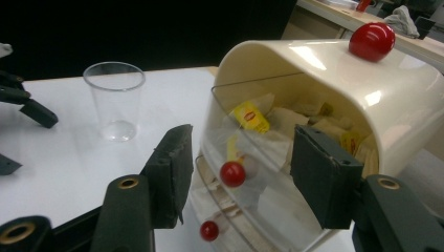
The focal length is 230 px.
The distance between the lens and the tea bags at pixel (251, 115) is 190 mm.
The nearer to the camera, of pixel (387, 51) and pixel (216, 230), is pixel (387, 51).
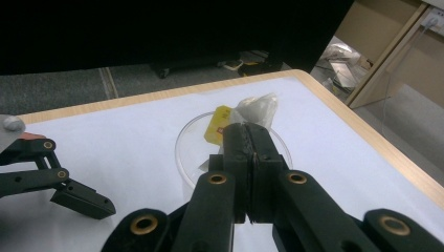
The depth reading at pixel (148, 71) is 1340 mm.
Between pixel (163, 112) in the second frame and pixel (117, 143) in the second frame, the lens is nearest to pixel (117, 143) in the second frame.
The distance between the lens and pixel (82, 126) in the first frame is 334 mm.
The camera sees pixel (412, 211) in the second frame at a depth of 257 mm.
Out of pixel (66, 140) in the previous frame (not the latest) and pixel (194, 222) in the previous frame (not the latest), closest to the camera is pixel (194, 222) in the previous frame (not the latest).
